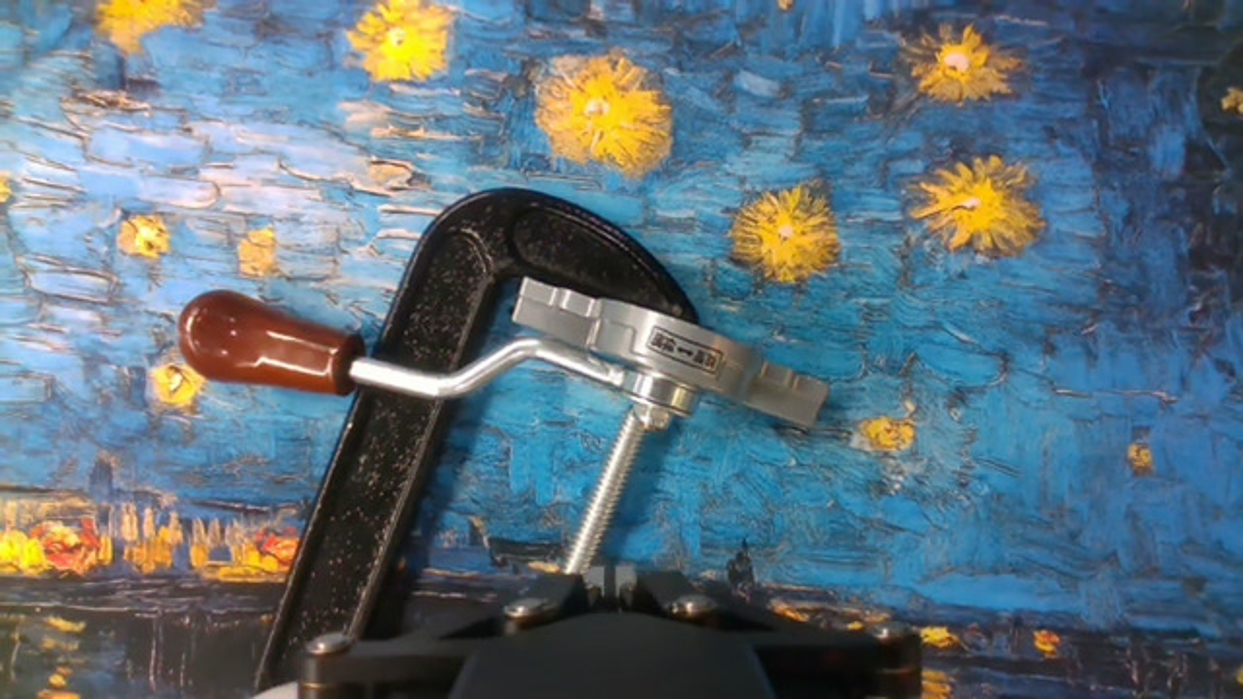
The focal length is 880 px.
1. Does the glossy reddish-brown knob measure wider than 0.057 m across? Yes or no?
No.
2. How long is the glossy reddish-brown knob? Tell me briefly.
It's about 0.075 m long.
